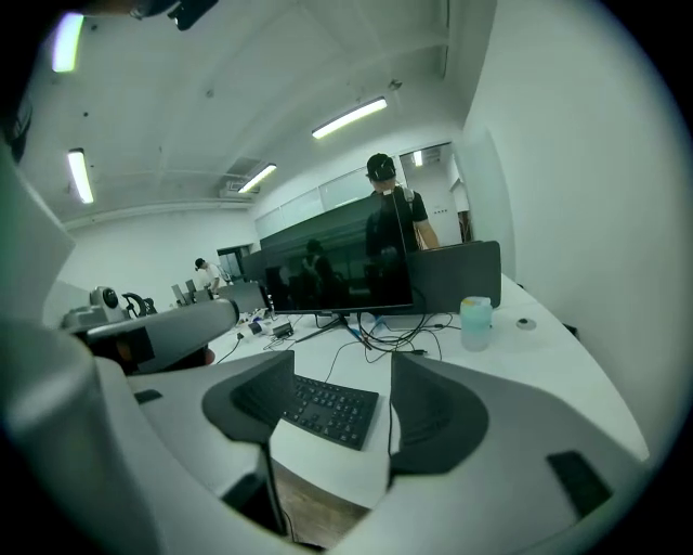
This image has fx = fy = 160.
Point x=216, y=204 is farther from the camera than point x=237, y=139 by 0.9 m.
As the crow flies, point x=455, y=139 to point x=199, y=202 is 5.0 m.
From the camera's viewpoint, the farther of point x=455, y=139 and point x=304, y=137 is point x=304, y=137.
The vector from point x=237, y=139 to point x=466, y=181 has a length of 4.0 m.
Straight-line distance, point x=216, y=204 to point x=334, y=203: 2.9 m.
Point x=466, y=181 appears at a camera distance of 2.0 m.
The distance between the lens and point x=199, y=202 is 2.7 m.
